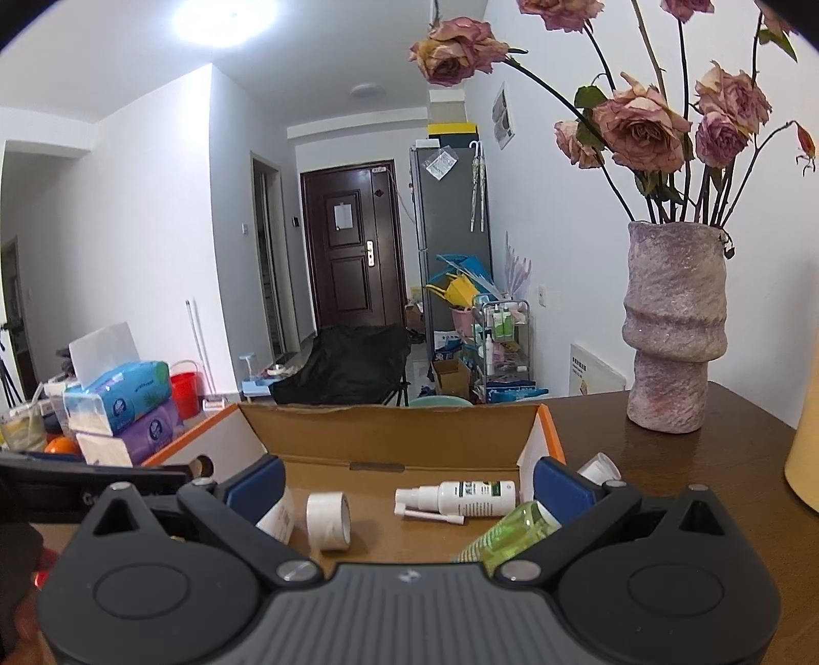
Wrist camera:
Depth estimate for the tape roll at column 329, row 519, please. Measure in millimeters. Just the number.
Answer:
250
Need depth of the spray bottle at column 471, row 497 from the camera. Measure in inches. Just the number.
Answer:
11.2
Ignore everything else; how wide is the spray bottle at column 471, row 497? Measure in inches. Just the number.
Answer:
1.1
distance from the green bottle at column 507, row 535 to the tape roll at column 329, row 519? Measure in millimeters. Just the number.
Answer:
128
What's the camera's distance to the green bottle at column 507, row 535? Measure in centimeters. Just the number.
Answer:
18.5
